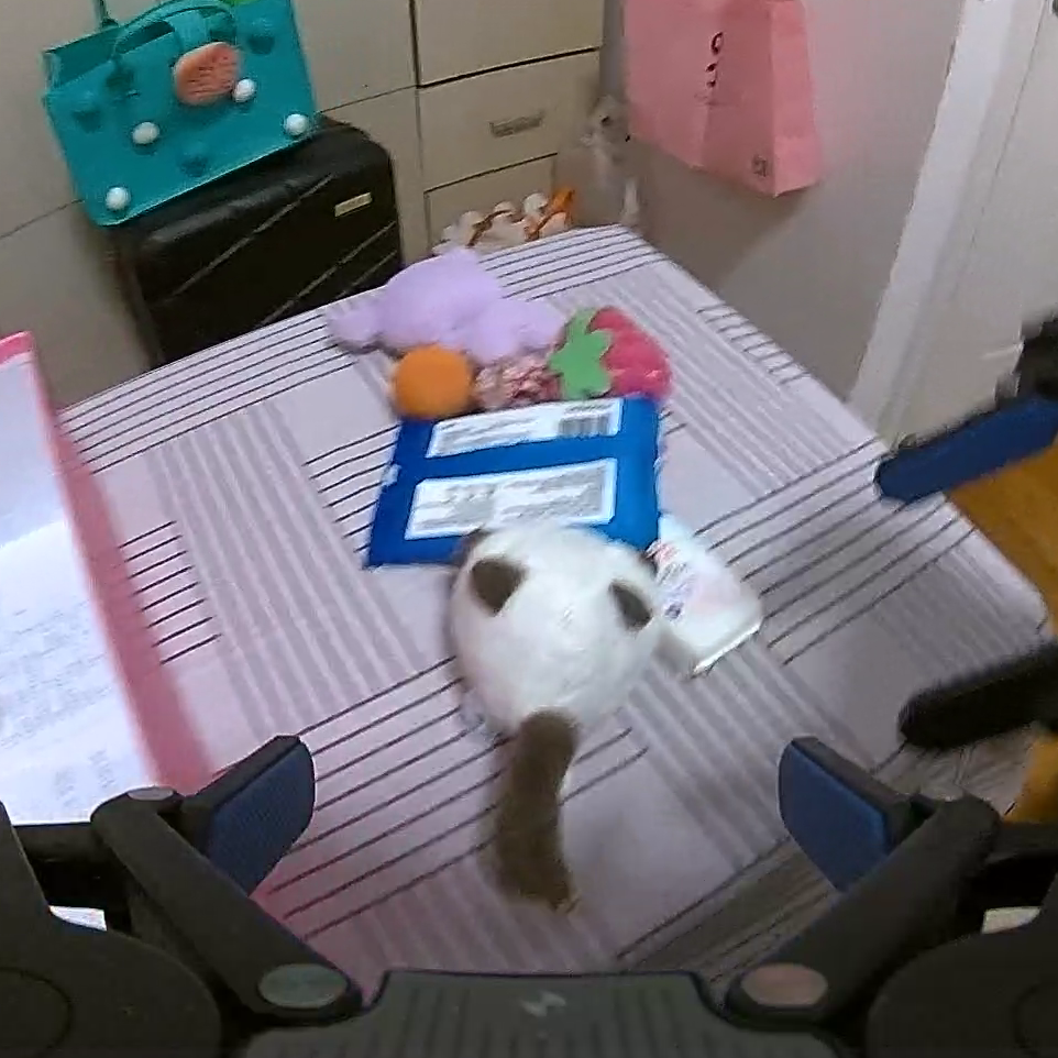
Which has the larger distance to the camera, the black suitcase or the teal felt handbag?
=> The black suitcase
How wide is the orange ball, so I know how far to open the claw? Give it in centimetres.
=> 3.9 cm
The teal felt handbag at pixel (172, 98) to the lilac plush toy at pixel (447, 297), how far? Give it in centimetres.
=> 57.5 cm
